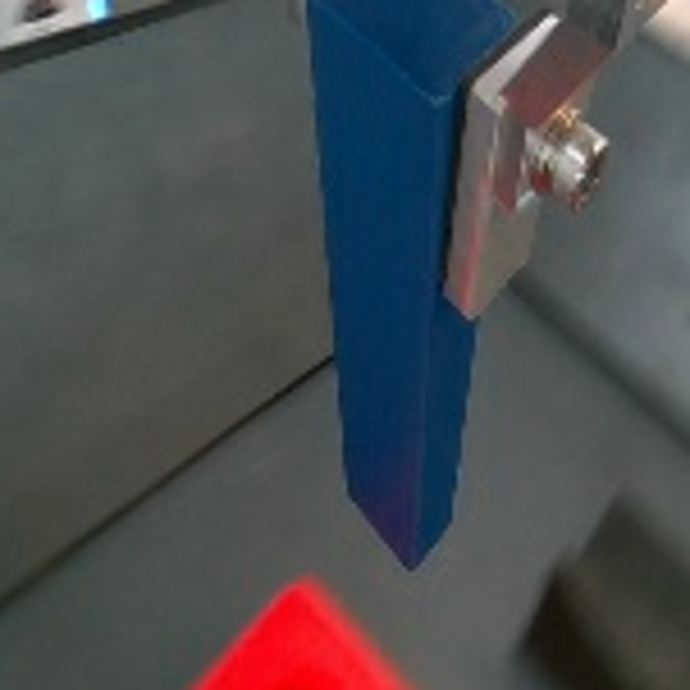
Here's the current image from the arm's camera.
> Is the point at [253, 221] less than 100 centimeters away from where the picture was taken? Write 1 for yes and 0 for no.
1
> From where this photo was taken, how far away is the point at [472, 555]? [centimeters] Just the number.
47.1
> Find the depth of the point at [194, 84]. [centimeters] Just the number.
48.7
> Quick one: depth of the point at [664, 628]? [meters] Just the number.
0.446
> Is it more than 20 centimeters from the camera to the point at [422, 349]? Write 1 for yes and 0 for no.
0
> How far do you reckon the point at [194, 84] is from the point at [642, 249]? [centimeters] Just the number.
37.3
